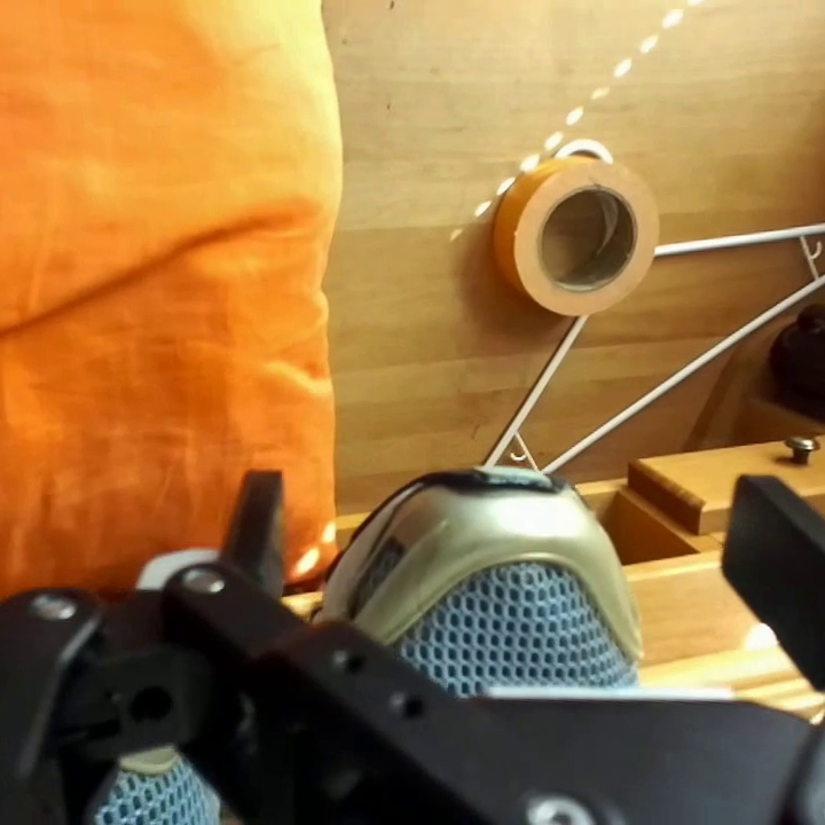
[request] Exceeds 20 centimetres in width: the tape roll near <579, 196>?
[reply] no
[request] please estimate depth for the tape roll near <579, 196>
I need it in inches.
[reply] 26.5
